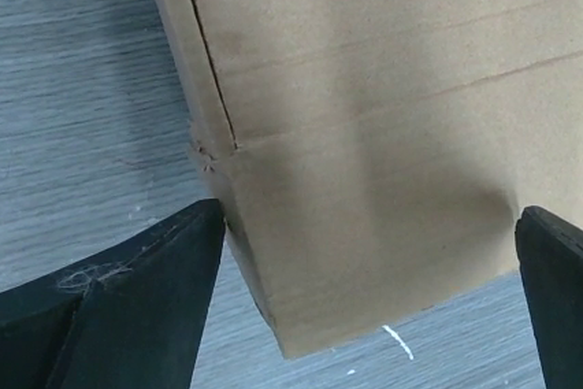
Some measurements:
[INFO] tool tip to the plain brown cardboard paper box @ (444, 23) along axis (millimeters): 28
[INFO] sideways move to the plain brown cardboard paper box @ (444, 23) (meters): 0.020 to the right
